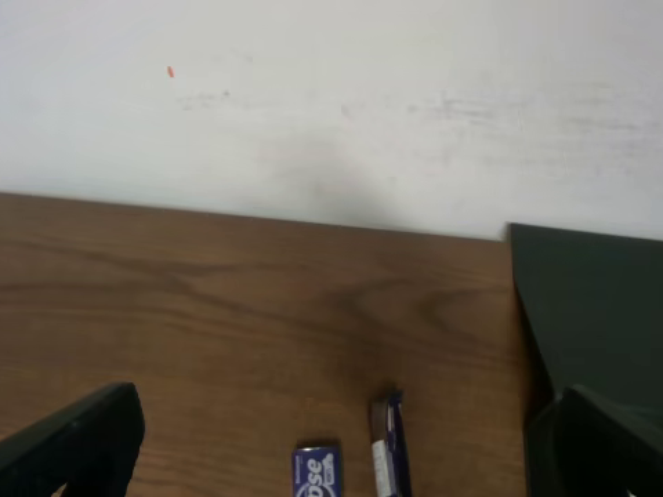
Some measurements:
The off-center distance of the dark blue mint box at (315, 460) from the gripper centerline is 2.3 cm to the left.
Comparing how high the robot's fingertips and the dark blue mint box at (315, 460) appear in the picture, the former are higher.
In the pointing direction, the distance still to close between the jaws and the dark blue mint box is 18.0 cm.
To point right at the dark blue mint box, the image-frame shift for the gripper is down.
